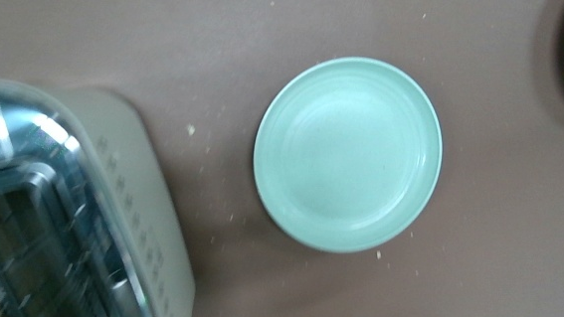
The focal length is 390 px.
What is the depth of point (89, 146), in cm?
21.5
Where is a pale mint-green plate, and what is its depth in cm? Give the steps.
Location: (348, 144)
Endpoints: (347, 58), (347, 250)
Span in pixels = 250 - 58 = 192 px
Physical span: about 19.9 cm
Distance = focal length * physical span / span in pixels = 390 * 19.9 / 192 = 40.4 cm
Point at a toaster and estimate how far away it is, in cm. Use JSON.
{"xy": [75, 236], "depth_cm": 21.6}
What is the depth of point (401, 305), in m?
0.48
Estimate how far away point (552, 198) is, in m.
0.47
